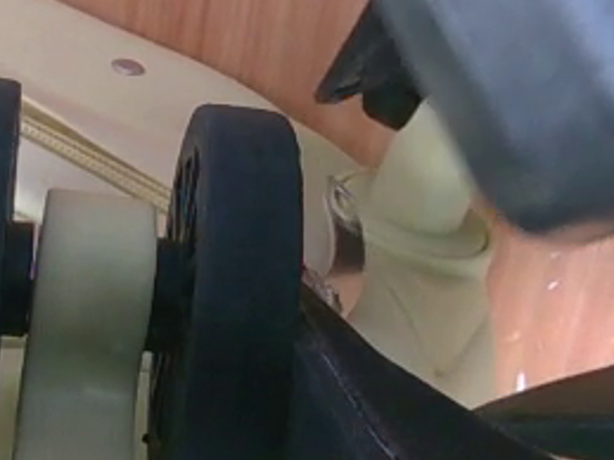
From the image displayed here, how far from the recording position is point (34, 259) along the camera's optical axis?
0.417 feet

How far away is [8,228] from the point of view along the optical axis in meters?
0.127

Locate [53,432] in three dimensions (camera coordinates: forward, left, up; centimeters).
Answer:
(12.2, 3.1, -2.4)

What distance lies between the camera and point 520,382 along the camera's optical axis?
1.251ft

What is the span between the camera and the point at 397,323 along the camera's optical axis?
0.780 ft

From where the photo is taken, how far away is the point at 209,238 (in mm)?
119

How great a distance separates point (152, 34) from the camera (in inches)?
15.63

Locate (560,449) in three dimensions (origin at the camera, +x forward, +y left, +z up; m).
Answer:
(0.178, -0.039, -0.035)

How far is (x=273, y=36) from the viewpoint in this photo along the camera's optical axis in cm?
38.1

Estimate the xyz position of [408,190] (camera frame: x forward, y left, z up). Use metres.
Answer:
(0.265, -0.024, 0.010)

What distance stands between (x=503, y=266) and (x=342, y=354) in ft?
0.884

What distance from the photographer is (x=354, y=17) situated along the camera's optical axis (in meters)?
0.368

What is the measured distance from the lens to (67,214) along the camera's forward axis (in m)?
0.130
